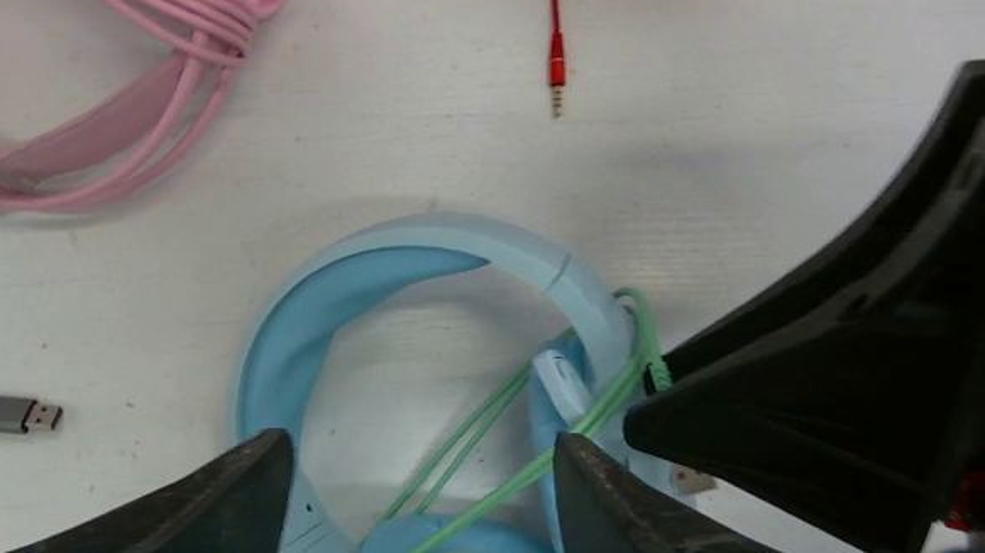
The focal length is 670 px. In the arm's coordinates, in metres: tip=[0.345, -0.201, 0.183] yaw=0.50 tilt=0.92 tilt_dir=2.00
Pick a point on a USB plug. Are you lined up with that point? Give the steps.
USB plug: pixel (0, 413)
Spot straight below the gripper: (404, 416)
Offset right in the image ≈ -0.181 m
Offset up in the image ≈ 0.002 m
Image right, in the arm's axes = (cos(yaw), sin(yaw)) = (cos(0.50), sin(0.50)) = (0.878, 0.479)
Image up, in the arm's axes = (-sin(yaw), cos(yaw)) = (-0.479, 0.878)
Move = offset right × image right + offset up × image up = -0.181 × (0.878, 0.479) + 0.002 × (-0.479, 0.878) = (-0.160, -0.085) m
Target = tip + move = (0.345, -0.201) + (-0.160, -0.085) = (0.185, -0.286) m
Length of the move = √((-0.160)² + (-0.085)²) = 0.181 m
Lined up (within 0.02 m)? 0.181 ≥ 0.02, so no
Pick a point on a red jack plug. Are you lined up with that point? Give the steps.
Red jack plug: pixel (555, 70)
Spot straight below the gripper: (404, 416)
Offset right in the image ≈ 0.070 m
Offset up in the image ≈ 0.163 m
Image right, in the arm's axes = (cos(yaw), sin(yaw)) = (cos(0.50), sin(0.50)) = (0.878, 0.479)
Image up, in the arm's axes = (-sin(yaw), cos(yaw)) = (-0.479, 0.878)
Move = offset right × image right + offset up × image up = 0.070 × (0.878, 0.479) + 0.163 × (-0.479, 0.878) = (-0.017, 0.177) m
Target = tip + move = (0.345, -0.201) + (-0.017, 0.177) = (0.328, -0.024) m
Length of the move = √((-0.017)² + 0.177²) = 0.178 m
Lined up (within 0.02 m)? 0.178 ≥ 0.02, so no
